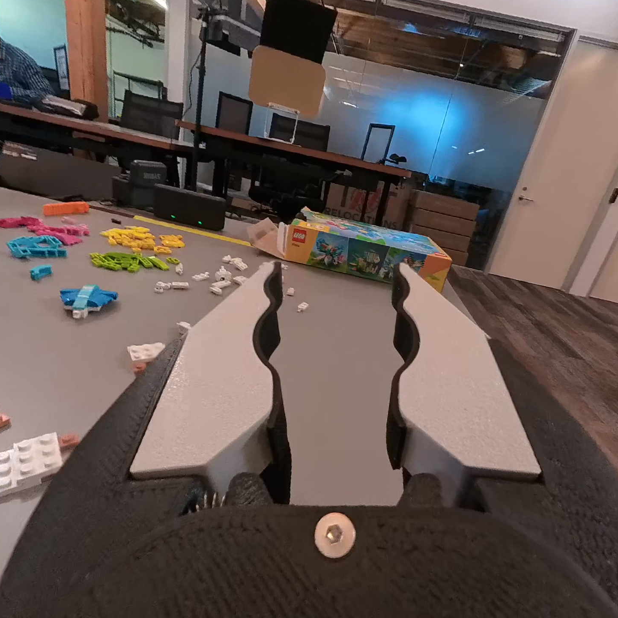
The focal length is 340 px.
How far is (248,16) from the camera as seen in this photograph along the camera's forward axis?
3558 millimetres

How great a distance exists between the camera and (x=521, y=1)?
2.881 meters

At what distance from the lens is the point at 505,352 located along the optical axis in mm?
85

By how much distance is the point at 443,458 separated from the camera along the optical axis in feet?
0.211

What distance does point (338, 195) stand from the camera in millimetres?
3928

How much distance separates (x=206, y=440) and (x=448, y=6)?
431.8 centimetres

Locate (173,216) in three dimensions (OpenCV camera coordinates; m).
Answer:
(-0.243, -0.173, 0.653)

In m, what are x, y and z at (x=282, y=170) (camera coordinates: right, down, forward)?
(-0.127, -0.736, 1.811)

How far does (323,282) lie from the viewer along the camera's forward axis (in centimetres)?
49.6

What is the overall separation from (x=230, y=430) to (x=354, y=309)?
362 mm

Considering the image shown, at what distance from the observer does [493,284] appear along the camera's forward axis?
3.510 meters

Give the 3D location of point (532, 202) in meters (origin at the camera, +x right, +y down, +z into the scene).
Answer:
(2.462, -1.176, 3.523)

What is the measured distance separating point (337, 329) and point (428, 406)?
0.297 metres

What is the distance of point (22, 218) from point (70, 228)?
2.33 inches

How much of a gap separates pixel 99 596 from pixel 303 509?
27 millimetres

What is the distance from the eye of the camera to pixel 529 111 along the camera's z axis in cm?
324.5

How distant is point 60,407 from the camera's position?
0.713 feet
